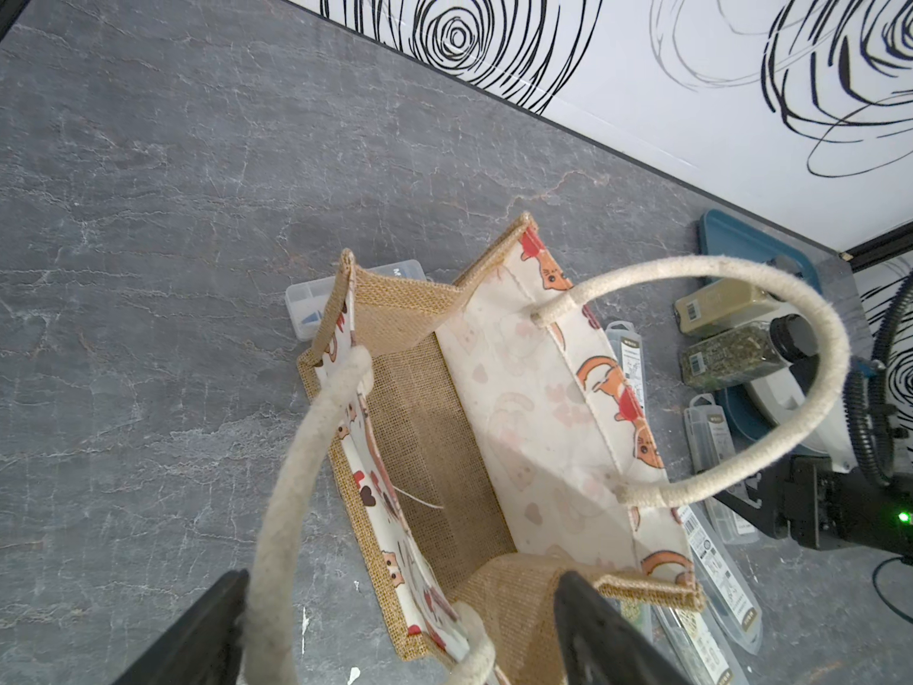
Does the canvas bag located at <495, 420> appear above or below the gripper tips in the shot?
In the shot, the canvas bag located at <495, 420> is above the gripper tips.
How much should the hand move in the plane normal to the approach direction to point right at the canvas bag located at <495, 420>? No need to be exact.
The gripper should go 7 cm to the right and 10 cm down.
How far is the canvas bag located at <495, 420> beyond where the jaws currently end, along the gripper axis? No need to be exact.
I'd say 20 cm.
